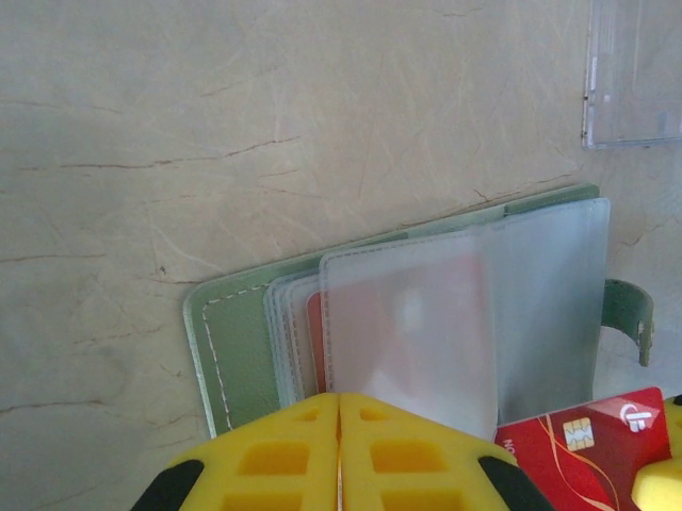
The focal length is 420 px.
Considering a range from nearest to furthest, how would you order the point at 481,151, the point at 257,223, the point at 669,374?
the point at 257,223 → the point at 481,151 → the point at 669,374

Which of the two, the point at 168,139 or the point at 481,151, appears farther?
the point at 481,151

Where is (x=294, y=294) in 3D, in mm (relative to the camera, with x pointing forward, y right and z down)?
(93, -9, 8)

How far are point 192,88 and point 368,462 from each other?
7.1cm

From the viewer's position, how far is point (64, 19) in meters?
0.065

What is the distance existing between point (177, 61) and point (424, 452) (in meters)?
0.081

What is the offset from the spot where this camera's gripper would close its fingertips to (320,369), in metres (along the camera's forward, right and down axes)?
(0.005, -0.004, -0.009)

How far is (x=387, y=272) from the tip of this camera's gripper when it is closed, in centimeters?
3.5

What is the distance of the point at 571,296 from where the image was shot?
15.6 cm

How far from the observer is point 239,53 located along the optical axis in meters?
0.081

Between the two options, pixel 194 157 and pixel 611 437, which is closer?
pixel 194 157

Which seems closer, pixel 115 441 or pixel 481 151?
pixel 115 441

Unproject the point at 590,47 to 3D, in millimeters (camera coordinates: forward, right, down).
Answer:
(155, 96, -78)

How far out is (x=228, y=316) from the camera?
88 millimetres

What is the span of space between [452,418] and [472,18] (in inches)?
4.45

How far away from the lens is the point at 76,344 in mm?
72

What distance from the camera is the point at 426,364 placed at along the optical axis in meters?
0.111

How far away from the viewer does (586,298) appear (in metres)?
0.160

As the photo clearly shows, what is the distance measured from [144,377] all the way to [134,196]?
0.113 feet

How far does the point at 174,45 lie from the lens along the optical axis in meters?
0.074

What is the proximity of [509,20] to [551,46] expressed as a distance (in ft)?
0.080

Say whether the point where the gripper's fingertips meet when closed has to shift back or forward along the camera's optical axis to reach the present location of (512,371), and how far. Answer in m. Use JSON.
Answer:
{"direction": "forward", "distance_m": 0.052}

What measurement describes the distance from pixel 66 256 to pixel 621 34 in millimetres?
208

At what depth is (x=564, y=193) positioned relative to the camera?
15.8cm

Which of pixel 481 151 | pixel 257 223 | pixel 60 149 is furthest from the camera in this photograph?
pixel 481 151

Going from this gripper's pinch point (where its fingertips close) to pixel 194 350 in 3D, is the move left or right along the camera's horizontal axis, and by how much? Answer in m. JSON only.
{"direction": "left", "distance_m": 0.029}

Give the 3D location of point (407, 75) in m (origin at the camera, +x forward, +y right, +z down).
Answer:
(0.106, 0.019, -0.046)
